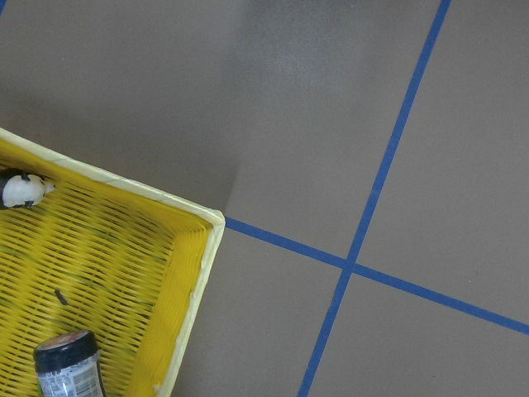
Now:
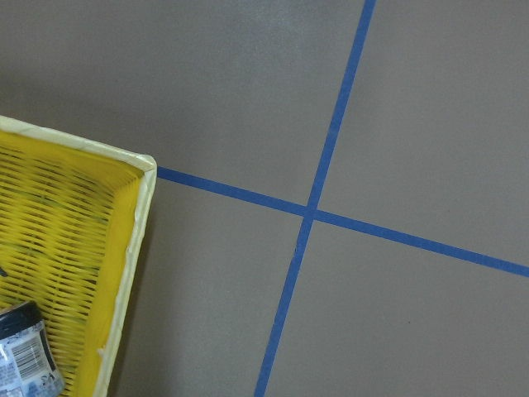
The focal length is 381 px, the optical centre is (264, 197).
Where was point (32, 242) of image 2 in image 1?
[93, 275]
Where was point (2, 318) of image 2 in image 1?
[66, 348]
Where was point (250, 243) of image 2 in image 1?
[291, 290]
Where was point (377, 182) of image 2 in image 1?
[413, 242]
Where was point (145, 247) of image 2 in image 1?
hidden
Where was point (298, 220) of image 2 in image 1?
[337, 272]
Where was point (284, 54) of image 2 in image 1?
[337, 118]
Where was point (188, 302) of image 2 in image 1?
[230, 341]
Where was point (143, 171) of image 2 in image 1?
[212, 225]
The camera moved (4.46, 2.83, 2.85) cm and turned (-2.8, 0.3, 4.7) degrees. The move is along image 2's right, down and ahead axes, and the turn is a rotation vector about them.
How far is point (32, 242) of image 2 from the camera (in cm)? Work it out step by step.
In image 1: (93, 275)
Lens distortion: small
Without the rotation = (93, 275) rotated by (2.8, -0.3, -4.7) degrees = (98, 270)
Shift in x = 98 - 32 = 66 px
Pixels from centre = 98 - 264 = -166 px
Depth = (focal length · move right - pixels from centre · move ahead) / shift = (381 · 4.46 - (-166) · 2.85) / 66 = (1699.26 - (-473.1)) / 66 = 2172.36 / 66 = 32.9 cm
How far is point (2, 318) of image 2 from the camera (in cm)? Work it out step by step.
In image 1: (66, 348)
Lens distortion: small
Without the rotation = (66, 348) rotated by (2.8, -0.3, -4.7) degrees = (79, 343)
Shift in x = 79 - 2 = 77 px
Pixels from centre = 79 - 264 = -185 px
Depth = (focal length · move right - pixels from centre · move ahead) / shift = (381 · 4.46 - (-185) · 2.85) / 77 = (1699.26 - (-527.25)) / 77 = 2226.51 / 77 = 28.9 cm
